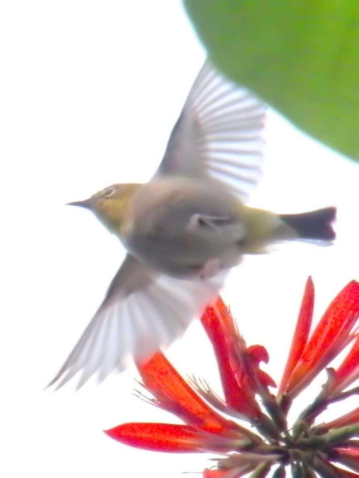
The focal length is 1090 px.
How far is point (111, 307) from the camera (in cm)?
45.6
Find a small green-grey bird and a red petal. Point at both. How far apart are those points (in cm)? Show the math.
Small green-grey bird: pixel (185, 228), depth: about 42.4 cm
Red petal: pixel (227, 362), depth: about 44.0 cm
Gap in the image plane: about 5.7 cm
Depth gap = 44.0 - 42.4 = 1.6 cm
Distance = sqrt(gap in the image plane^2 + depth gap^2) = sqrt(5.7^2 + 1.6^2) = 5.9 cm
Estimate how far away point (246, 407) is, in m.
0.43
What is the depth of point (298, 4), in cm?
22.9
